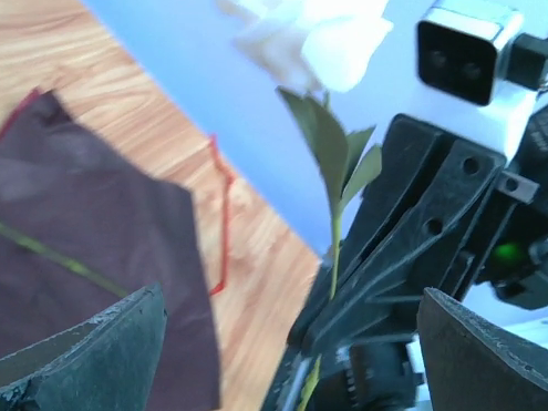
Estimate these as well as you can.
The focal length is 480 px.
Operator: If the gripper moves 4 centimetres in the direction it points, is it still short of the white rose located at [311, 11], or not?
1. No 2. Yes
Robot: 2
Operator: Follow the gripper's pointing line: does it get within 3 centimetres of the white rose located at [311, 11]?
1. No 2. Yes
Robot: 1
